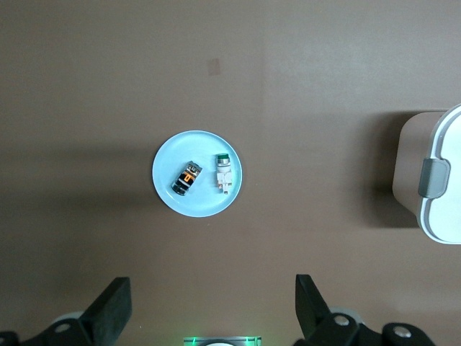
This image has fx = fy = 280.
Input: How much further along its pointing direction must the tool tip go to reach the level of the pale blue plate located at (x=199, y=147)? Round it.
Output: 42 cm from the fingertips.
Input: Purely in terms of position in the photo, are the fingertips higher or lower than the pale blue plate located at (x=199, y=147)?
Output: In the photo, the fingertips appear lower than the pale blue plate located at (x=199, y=147).
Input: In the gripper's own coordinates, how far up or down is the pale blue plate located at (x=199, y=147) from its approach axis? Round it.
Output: It's 8 cm up.
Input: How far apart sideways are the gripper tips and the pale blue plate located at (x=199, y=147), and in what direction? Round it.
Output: Around 6 cm to the left.
